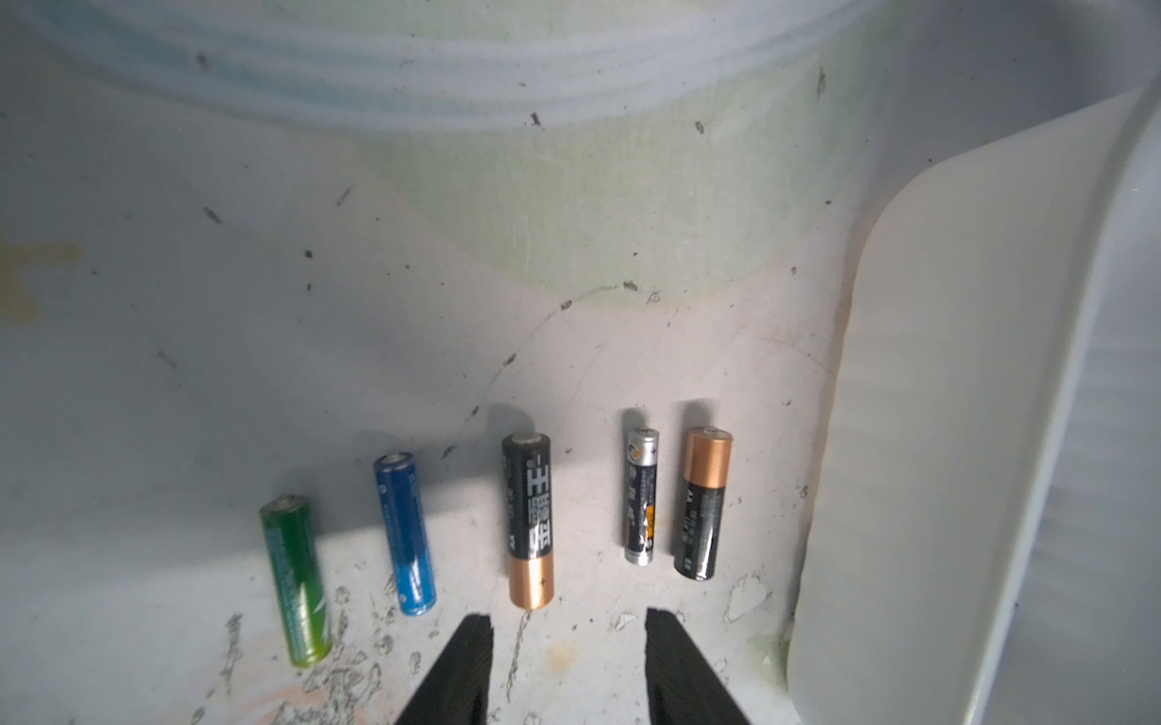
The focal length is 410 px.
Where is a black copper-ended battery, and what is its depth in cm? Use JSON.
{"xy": [526, 446], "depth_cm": 11.3}
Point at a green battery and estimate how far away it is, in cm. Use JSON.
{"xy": [288, 512], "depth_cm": 10.2}
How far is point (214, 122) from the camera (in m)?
0.089
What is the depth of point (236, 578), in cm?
10.9
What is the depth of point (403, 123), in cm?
10.0
